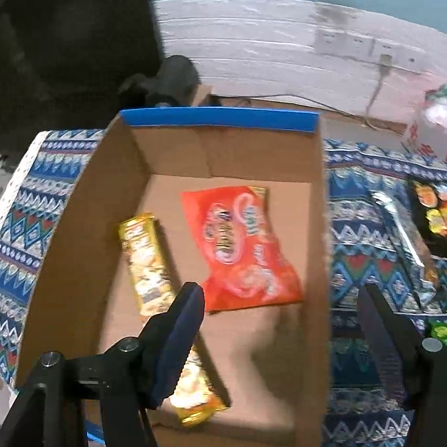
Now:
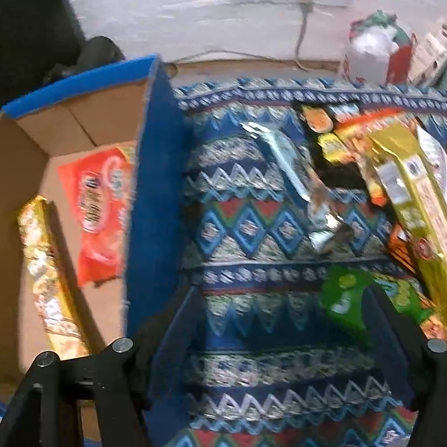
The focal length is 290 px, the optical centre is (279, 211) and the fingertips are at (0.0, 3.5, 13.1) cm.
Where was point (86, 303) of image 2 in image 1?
[199, 330]
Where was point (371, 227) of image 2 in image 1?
out of view
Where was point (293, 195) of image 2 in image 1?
[403, 257]
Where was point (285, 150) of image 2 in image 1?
[402, 219]
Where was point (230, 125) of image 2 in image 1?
[354, 187]
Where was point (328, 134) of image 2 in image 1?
[433, 209]
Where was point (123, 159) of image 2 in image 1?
[254, 197]
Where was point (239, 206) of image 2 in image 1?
[365, 262]
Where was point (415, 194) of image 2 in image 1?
out of view
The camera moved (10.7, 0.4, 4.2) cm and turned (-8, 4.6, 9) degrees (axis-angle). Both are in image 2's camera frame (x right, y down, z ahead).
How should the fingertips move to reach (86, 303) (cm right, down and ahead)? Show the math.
Same point in image 1: (199, 330)
Lens distortion: too large to triangulate
Estimated depth ≈ 23.2 cm
Right of the camera ≈ -19.2 cm
Down from the camera ≈ 9.2 cm
From the fingertips = (right, down, depth) − fingertips = (-19.2, 9.2, 23.2) − (0.0, 3.5, 13.1) = (-19.2, 5.7, 10.1) cm
If I closed now, would that point be between the fingertips? no
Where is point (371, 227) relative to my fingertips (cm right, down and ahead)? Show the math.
Same point in image 1: out of view, so can't triangulate
Estimated depth ≈ 28.5 cm
Right of the camera ≈ 9.4 cm
Down from the camera ≈ 1.6 cm
From the fingertips = (right, down, depth) − fingertips = (9.4, 1.6, 28.5) − (0.0, 3.5, 13.1) = (9.4, -1.9, 15.4) cm
If I closed now, would that point be between the fingertips? no
